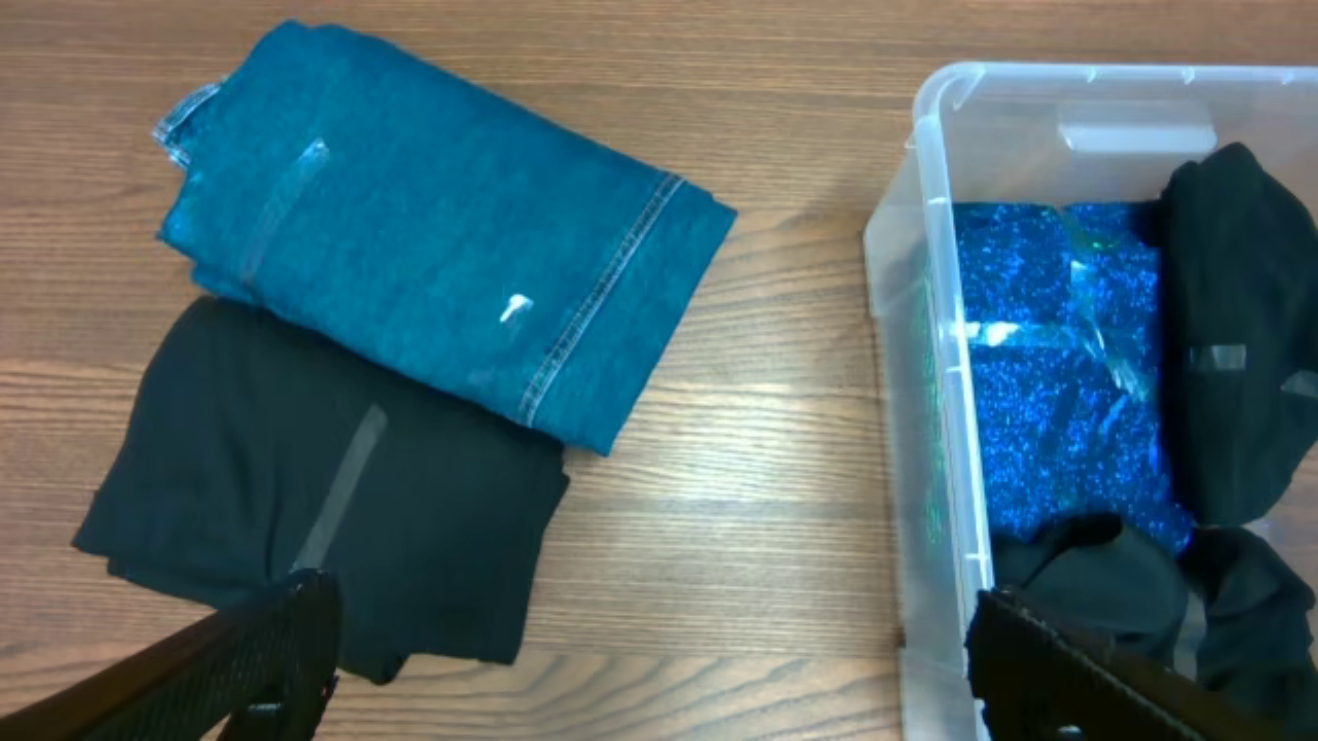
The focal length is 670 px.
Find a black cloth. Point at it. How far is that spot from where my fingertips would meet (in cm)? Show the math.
Where the fingertips would meet: pixel (655, 608), depth ≈ 9.5 cm
Black cloth: pixel (258, 398), depth ≈ 37.0 cm
Forward = object depth − fingertip depth = 37.0 − 9.5 = 27.5 cm
Right of the fingertips ≈ -22.4 cm
Down from the fingertips ≈ -1.9 cm
Distance = √(forward² + right² + down²) = √(27.5² + (-22.4)² + (-1.9)²) = 35.5 cm
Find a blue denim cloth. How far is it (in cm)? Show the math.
Position in the image: (396, 213)
Opposite edges: (175, 109), (669, 336)
Size in pixels = √((669 − 175)² + (336 − 109)²) = 544 px
Real size ≈ 31.2 cm
Distance = focal length × real size ÷ size in pixels = 670 × 31.2 ÷ 544 = 38.4 cm
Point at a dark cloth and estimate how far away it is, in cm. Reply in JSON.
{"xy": [1096, 573], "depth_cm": 32.9}
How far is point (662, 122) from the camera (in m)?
0.46
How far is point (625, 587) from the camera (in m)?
0.40
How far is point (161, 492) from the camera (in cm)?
35.4
